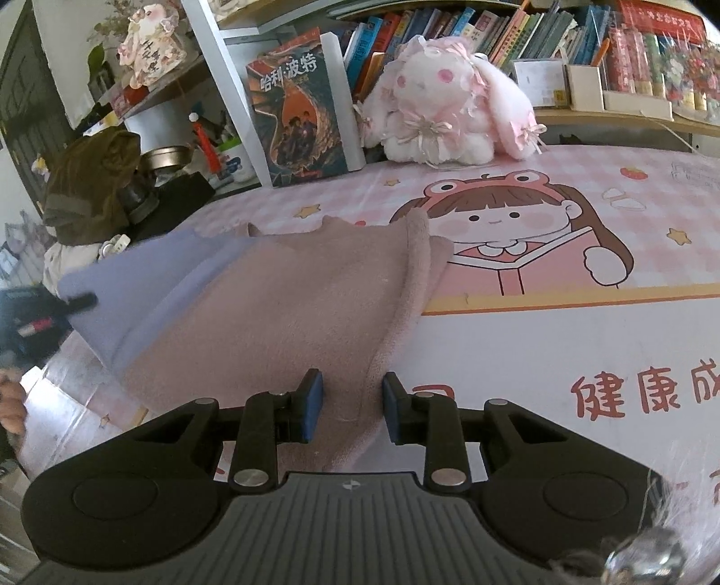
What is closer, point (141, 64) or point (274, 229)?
point (274, 229)

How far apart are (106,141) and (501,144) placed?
29.45 inches

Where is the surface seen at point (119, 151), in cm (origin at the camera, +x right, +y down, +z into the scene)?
(-50.5, -32.8, 55.9)

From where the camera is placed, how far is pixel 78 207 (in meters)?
0.492

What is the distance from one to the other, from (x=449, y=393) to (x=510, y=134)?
1.036 ft

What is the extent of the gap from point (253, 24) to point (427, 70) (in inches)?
15.32

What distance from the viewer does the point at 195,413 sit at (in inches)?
3.12

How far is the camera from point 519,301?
0.186m

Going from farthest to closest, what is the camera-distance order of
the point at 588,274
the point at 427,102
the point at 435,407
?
1. the point at 427,102
2. the point at 588,274
3. the point at 435,407

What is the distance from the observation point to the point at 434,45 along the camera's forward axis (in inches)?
11.95

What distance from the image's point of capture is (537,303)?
0.589 feet

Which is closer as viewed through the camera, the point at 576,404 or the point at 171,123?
the point at 576,404

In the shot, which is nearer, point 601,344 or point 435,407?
point 435,407

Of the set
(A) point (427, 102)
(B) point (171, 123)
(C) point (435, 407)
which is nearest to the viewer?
(C) point (435, 407)

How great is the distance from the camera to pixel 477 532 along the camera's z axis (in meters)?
0.041

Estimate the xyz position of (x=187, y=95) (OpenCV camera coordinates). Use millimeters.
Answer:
(-488, -621, 793)

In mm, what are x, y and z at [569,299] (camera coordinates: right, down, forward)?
(134, 0, 172)

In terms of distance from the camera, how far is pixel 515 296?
19.1 centimetres

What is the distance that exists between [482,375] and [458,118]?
0.314 meters

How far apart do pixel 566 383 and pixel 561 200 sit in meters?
0.202

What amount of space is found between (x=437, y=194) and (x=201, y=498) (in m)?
0.342

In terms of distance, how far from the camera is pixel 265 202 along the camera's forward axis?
502 mm

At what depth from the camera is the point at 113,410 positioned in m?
0.225
